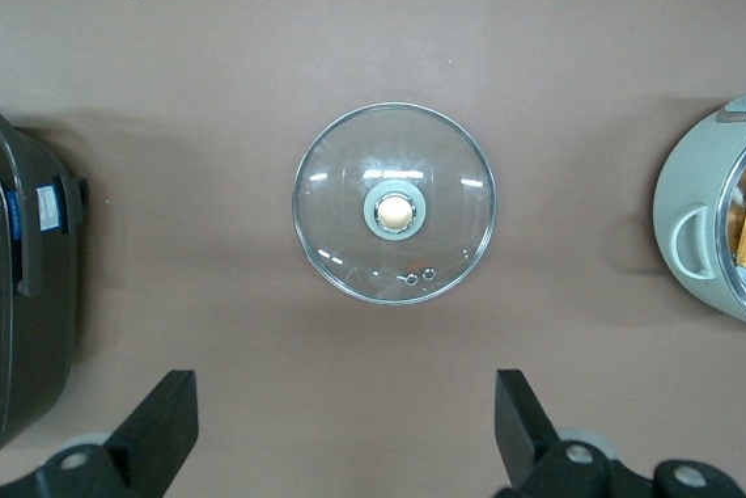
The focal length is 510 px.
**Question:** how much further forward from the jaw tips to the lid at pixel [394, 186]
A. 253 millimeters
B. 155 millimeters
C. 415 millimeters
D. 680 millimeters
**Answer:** C. 415 millimeters

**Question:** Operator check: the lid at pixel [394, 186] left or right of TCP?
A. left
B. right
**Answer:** B. right

